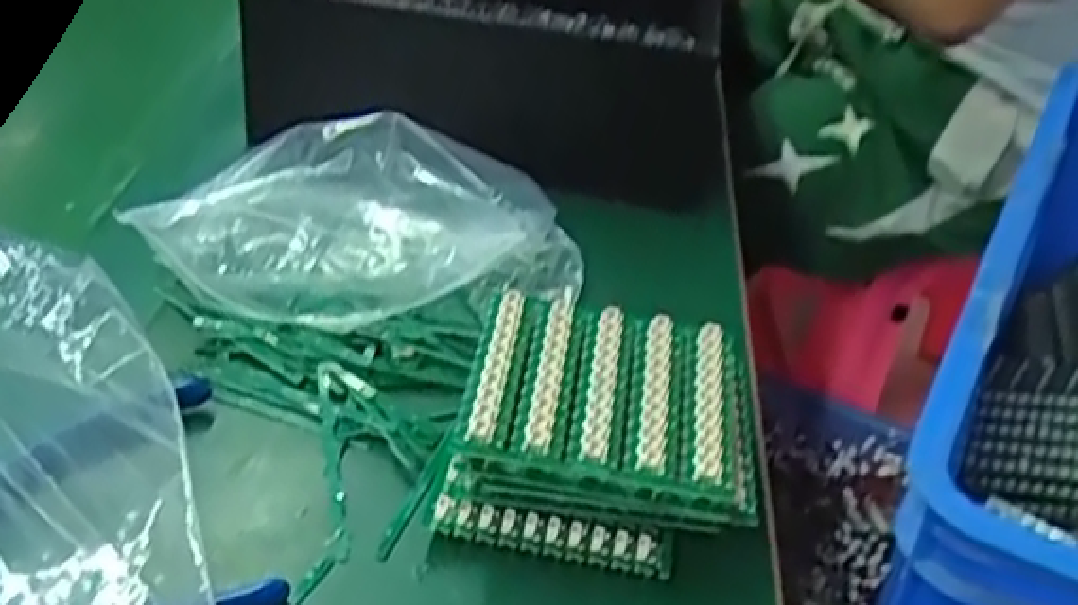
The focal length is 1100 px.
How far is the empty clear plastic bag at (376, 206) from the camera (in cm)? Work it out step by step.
Edges: (151, 250), (547, 197)
Real span ≈ 16.5 cm
Span in pixels = √((547 − 151)² + (250 − 197)²) = 400 px
Distance from the camera = focal length × real span ÷ span in pixels = 1100 × 16.5 ÷ 400 = 45.4 cm
